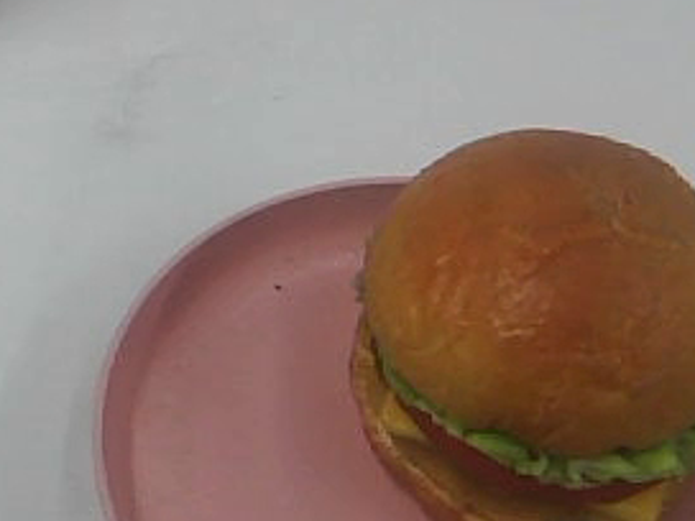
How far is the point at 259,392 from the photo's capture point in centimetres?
41.6

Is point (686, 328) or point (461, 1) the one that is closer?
point (686, 328)

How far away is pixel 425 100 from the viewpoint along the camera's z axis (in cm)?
52.5

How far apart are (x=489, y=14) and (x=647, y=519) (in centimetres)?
27.2

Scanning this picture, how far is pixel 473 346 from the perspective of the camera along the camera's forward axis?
33.2 centimetres

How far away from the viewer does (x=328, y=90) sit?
0.52 meters

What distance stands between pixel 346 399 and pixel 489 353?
0.10 m

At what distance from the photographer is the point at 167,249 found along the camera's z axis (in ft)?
1.50

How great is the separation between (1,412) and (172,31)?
20.1cm

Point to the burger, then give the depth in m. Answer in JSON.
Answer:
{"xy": [558, 328], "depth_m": 0.323}

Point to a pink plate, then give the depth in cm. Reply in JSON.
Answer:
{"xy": [223, 483], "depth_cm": 39.2}

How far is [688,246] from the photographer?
0.33 m

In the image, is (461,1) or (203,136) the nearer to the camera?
(203,136)

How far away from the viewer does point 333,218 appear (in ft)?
1.47

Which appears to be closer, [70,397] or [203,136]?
[70,397]

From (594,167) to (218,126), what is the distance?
0.659 ft

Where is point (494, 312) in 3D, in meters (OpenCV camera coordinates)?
(0.036, 0.013, 0.328)

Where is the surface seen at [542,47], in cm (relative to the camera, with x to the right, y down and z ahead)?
(8.1, -8.9, 55.5)

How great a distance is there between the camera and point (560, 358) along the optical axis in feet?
1.06
